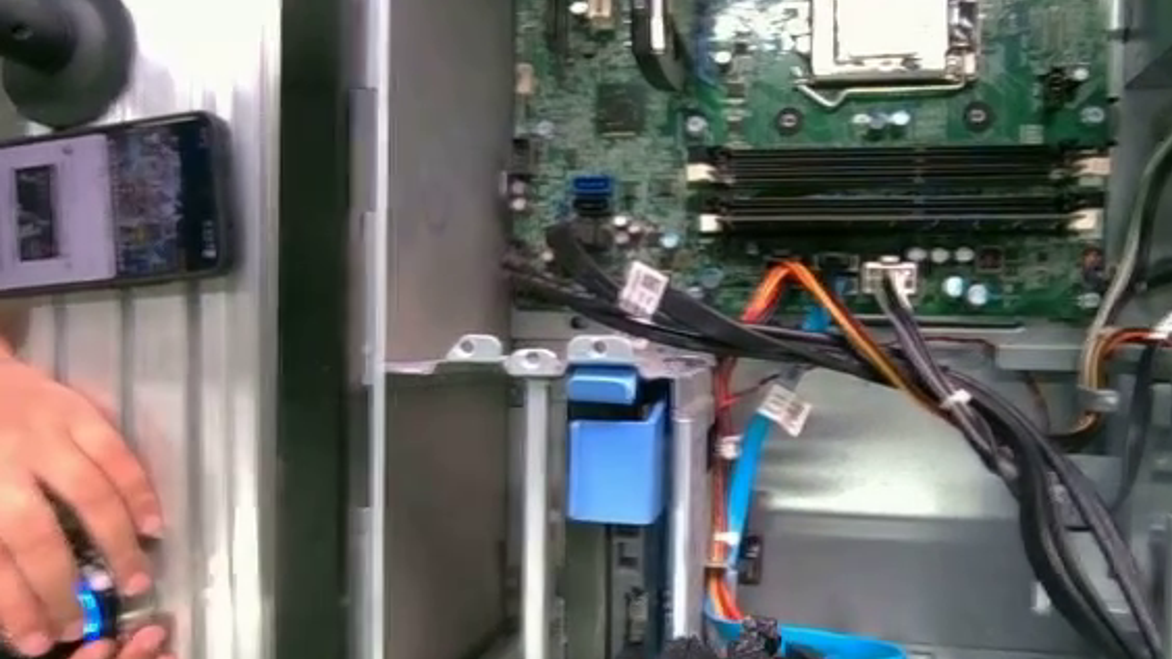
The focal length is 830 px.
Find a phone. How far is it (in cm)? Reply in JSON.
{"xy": [115, 202], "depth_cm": 40.5}
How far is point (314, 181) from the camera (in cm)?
20.7
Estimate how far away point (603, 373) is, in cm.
21.3
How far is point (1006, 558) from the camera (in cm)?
34.7
